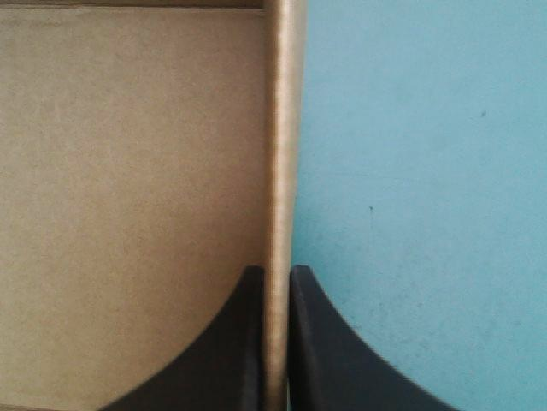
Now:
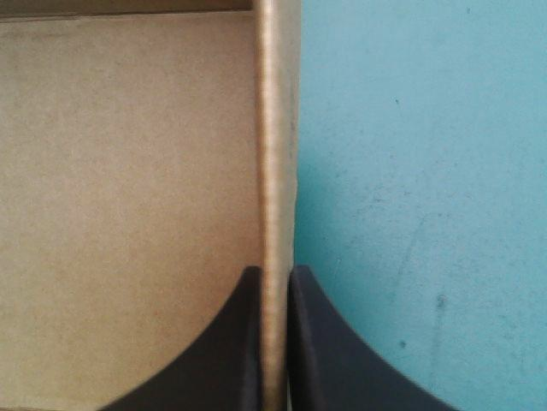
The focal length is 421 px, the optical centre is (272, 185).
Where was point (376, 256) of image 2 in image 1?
hidden
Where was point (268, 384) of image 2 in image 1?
moved
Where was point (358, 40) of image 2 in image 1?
[341, 115]
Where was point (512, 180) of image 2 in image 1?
[479, 337]
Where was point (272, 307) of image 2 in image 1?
moved
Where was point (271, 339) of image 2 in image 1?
moved
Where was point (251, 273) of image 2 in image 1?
on the gripper
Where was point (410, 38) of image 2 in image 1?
[404, 130]
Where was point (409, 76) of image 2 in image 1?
[392, 179]
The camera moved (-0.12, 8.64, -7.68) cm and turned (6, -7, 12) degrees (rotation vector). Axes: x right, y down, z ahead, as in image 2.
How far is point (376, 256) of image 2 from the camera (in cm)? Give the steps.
Match in image 1: hidden, so can't triangulate
Estimated depth ≈ 30.1 cm
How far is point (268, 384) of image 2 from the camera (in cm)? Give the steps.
Match in image 1: it moved, so can't triangulate
Estimated depth ≈ 9.0 cm
